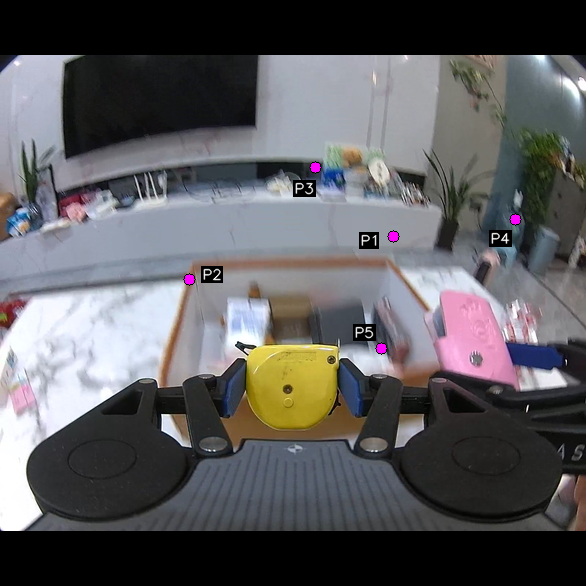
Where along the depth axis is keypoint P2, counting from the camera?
Maybe 12.7 inches.
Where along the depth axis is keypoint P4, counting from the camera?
I'd estimate 63.2 inches.
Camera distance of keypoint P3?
59.4 inches, roughly.
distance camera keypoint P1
About 60.7 inches.
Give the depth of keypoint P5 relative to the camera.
That's 14.1 inches.
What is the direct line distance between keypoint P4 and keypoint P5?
Straight line: 87.1 inches.
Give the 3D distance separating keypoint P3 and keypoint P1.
Straight line: 24.8 inches.
